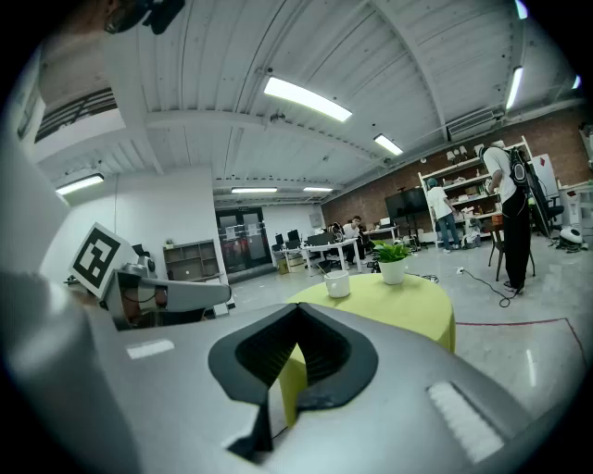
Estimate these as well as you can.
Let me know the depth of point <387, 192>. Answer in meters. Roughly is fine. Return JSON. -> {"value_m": 4.0}
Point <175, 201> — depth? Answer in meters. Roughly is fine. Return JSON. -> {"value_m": 2.1}
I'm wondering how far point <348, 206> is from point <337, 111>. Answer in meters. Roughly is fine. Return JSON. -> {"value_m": 4.2}
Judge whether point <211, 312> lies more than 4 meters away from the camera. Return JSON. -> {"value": false}
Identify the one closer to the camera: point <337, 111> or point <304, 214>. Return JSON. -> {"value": "point <337, 111>"}
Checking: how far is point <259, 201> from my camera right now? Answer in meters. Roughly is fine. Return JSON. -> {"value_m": 4.8}
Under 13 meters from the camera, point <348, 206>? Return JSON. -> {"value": true}
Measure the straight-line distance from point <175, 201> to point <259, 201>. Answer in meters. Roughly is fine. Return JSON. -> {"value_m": 2.9}
